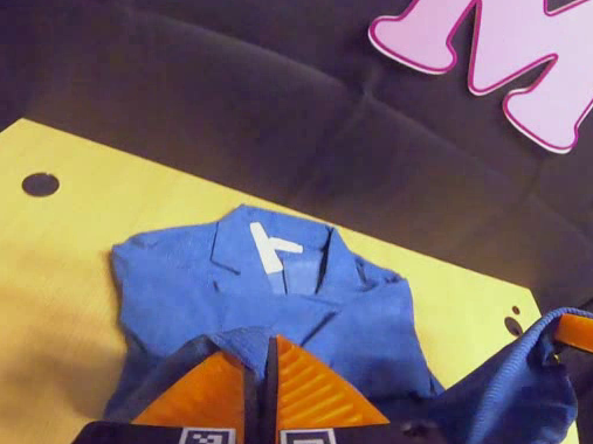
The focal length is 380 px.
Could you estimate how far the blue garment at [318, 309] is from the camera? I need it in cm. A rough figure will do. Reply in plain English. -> The blue garment at [318, 309] lies at roughly 45 cm from the camera.
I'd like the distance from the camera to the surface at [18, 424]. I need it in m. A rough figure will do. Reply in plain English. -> Measured from the camera, the surface at [18, 424] is 0.21 m away.
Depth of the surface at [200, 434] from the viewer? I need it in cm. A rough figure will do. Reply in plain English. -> The distance from the camera to the surface at [200, 434] is 7 cm.
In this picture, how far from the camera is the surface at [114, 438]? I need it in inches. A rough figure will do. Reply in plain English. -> Measured from the camera, the surface at [114, 438] is 3 in away.
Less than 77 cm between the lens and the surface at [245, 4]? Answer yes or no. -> Yes
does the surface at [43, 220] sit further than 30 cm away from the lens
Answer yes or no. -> Yes
